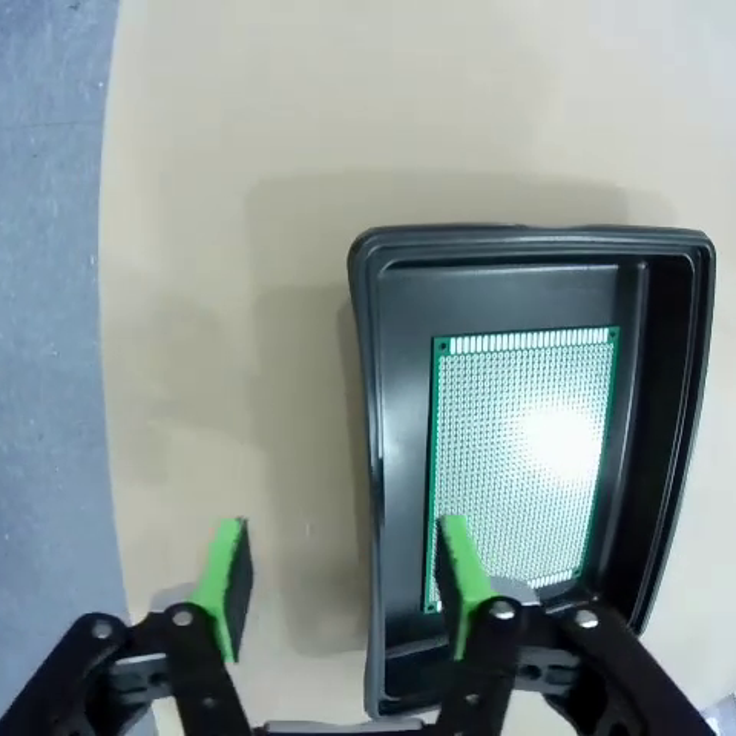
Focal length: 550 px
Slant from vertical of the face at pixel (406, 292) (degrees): 87°
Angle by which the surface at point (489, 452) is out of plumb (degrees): 90°
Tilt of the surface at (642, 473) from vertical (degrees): 10°
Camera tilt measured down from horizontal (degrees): 69°
